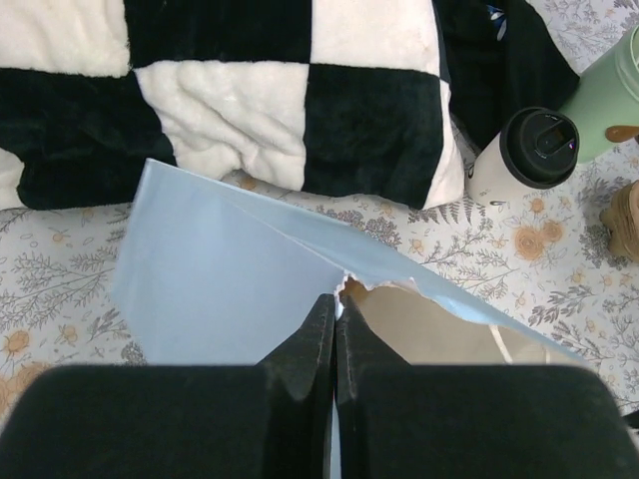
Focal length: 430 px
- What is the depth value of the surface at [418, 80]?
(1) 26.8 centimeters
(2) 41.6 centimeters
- (2) 41.6 centimeters
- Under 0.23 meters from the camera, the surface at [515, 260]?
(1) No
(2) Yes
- (1) No
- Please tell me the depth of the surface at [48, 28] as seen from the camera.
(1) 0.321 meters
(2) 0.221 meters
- (1) 0.321 meters
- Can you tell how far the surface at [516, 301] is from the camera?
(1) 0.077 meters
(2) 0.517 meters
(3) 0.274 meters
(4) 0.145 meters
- (2) 0.517 meters
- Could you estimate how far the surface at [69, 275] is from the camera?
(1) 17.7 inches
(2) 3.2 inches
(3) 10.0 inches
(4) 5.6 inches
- (1) 17.7 inches
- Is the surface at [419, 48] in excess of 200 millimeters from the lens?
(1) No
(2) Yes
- (2) Yes
